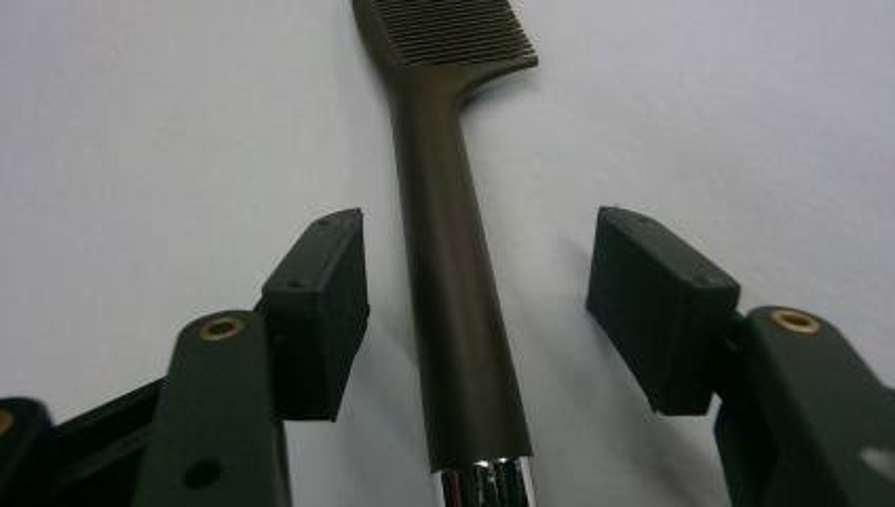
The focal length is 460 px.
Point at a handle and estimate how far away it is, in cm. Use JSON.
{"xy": [475, 432], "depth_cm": 7.0}
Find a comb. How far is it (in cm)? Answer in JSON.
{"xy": [442, 45], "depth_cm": 13.6}
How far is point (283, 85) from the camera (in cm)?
15.3
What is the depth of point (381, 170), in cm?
13.0
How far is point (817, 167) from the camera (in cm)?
11.0
